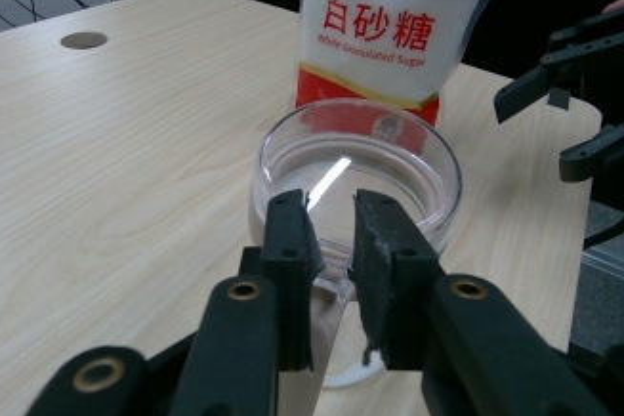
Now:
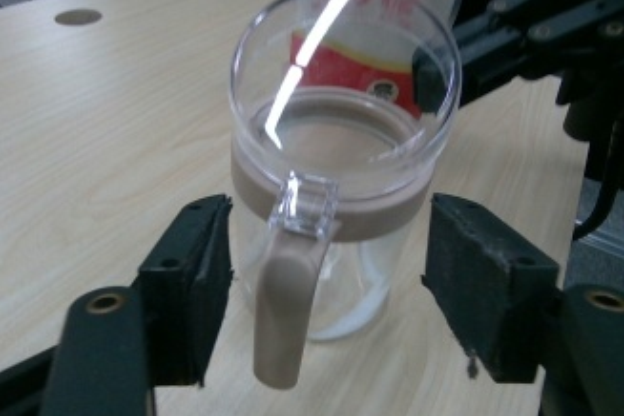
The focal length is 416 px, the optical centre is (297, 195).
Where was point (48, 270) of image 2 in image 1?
[55, 309]
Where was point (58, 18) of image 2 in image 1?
[63, 40]
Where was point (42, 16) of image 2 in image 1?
[48, 38]
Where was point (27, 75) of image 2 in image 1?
[33, 100]
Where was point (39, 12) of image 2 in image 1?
[44, 34]
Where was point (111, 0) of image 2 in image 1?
[117, 23]
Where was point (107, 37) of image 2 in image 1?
[113, 61]
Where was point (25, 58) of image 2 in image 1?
[31, 82]
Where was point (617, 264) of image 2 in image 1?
[614, 284]
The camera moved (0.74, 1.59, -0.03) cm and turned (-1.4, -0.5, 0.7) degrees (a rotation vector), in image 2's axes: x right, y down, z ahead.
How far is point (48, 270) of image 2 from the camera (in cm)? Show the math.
Match in image 1: (55, 309)
Lens distortion: small
With the camera's turn undone = (55, 309) rotated by (1.4, 0.5, -0.7) degrees = (63, 300)
Parallax in y = 300 - 270 = 30 px
Pixels from centre = 300 - 195 = 105 px
Depth = (focal length * move down - pixels from centre * move ahead) / parallax = (416 * 1.59 - 105 * (-0.03)) / 30 = (661.44 - (-3.15)) / 30 = 664.59 / 30 = 22.2 cm
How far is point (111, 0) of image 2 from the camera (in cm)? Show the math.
Match in image 1: (117, 23)
Lens distortion: small
With the camera's turn undone = (117, 23) rotated by (1.4, 0.5, -0.7) degrees = (117, 14)
Parallax in y = 14 - 0 = 14 px
Pixels from centre = 14 - 195 = -181 px
Depth = (focal length * move down - pixels from centre * move ahead) / parallax = (416 * 1.59 - (-181) * (-0.03)) / 14 = (661.44 - 5.43) / 14 = 656.01 / 14 = 46.9 cm
